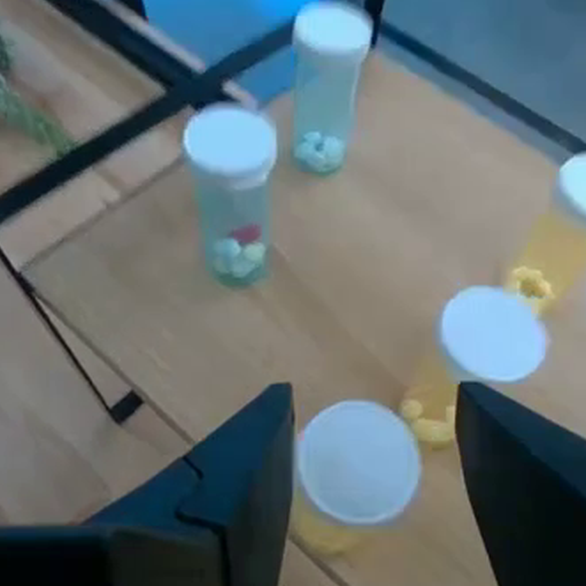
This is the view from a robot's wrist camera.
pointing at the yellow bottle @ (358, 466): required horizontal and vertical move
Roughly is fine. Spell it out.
zero centimetres to the left, two centimetres down

